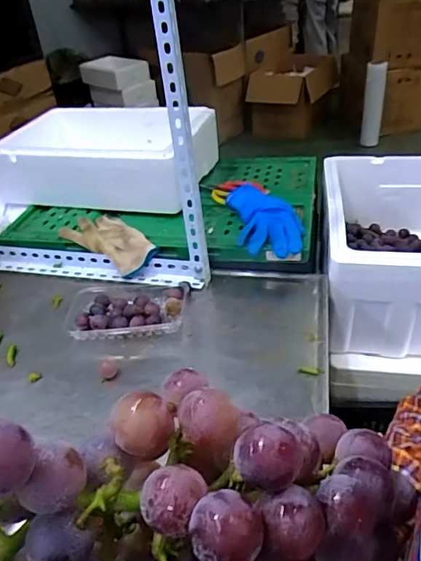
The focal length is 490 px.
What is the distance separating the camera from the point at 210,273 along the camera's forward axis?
0.820m

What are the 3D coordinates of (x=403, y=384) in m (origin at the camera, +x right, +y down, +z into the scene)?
(0.334, 0.180, 0.854)

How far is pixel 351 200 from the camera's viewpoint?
109.9 centimetres

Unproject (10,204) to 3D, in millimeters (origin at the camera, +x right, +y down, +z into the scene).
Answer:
(-421, -159, 1033)

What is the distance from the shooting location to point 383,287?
78.0cm

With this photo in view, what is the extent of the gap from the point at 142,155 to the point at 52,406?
17.68 inches

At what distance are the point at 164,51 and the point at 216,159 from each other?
406 mm

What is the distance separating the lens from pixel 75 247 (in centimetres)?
88.3

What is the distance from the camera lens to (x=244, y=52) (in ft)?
8.632

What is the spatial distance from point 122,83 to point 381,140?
1.416 metres

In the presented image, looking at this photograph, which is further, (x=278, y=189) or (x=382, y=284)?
(x=278, y=189)

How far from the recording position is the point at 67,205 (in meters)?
0.986

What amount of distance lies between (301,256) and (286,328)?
137mm

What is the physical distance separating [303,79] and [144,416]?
8.858ft

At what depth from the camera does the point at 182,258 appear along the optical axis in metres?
0.844

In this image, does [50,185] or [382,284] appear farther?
[50,185]

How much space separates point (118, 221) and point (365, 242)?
0.523 meters

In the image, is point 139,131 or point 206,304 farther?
point 139,131

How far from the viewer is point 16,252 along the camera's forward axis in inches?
35.90

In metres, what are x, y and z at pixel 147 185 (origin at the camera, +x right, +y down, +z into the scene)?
(-0.115, -0.172, 0.900)

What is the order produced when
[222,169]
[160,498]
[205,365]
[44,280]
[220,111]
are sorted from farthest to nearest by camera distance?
[220,111], [222,169], [44,280], [205,365], [160,498]

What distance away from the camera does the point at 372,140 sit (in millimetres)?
2641

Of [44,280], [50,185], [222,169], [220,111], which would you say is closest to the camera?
[44,280]
